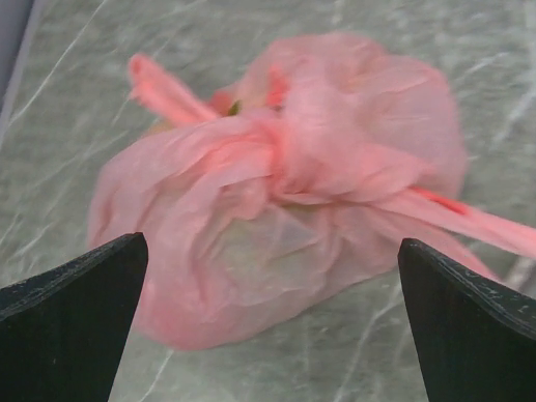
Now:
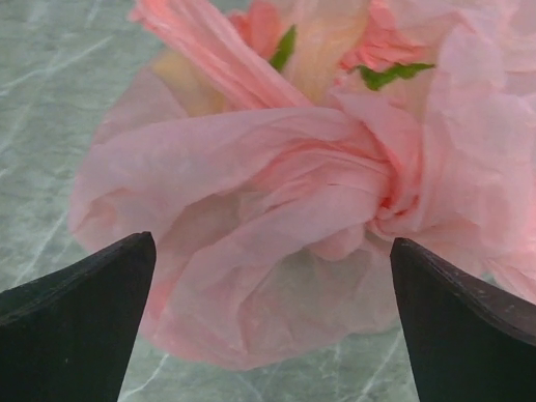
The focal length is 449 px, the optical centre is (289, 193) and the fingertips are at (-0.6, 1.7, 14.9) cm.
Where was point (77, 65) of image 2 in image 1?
[104, 150]
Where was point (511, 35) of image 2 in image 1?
[357, 77]
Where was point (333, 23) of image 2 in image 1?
[261, 94]
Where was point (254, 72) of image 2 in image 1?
[199, 113]
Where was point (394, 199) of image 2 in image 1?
[279, 163]
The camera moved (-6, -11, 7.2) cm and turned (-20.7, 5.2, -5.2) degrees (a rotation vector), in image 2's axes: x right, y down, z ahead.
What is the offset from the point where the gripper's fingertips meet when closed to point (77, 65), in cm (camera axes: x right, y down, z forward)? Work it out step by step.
Same point in image 1: (104, 150)
Lens distortion: small
With the camera's turn undone = (104, 150) rotated by (20.7, -5.2, 5.2) degrees = (42, -57)
Disparity in y = -57 - 65 = -122 px
Pixels from centre = -57 - 193 = -250 px
Depth = (focal length × move down - pixels from centre × move ahead) / disparity = (449 × (-11) - (-250) × 7.2) / (-122) = (-4939 - (-1800)) / (-122) = -3139 / (-122) = 25.7 cm
Right of the camera = (x - centre x) × depth / focal length = (77 - 289) × 25.7 / 449 = -12.1 cm
Down from the camera = (y - centre y) × depth / focal length = (65 - 193) × 25.7 / 449 = -7.3 cm
Offset = (right, down, depth) - fingertips = (-12.1, -7.3, 25.7) - (-0.6, 1.7, 14.9) = (-11.5, -9.0, 10.8) cm
Between the fingers? no
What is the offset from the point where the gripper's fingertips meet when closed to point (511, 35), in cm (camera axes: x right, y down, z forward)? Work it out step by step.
Same point in image 1: (357, 77)
Lens distortion: small
With the camera's turn undone = (357, 77) rotated by (20.7, -5.2, 5.2) degrees = (344, -114)
Disparity in x = 344 - 511 = -167 px
Pixels from centre = 344 - 289 = 55 px
Depth = (focal length × move right - pixels from centre × move ahead) / disparity = (449 × (-6) - 55 × 7.2) / (-167) = (-2694 - 396) / (-167) = -3090 / (-167) = 18.5 cm
Right of the camera ≈ 9.3 cm
Down from the camera ≈ -6.6 cm
Offset = (right, down, depth) - fingertips = (9.3, -6.6, 18.5) - (-0.6, 1.7, 14.9) = (9.9, -8.3, 3.6) cm
Between the fingers? no
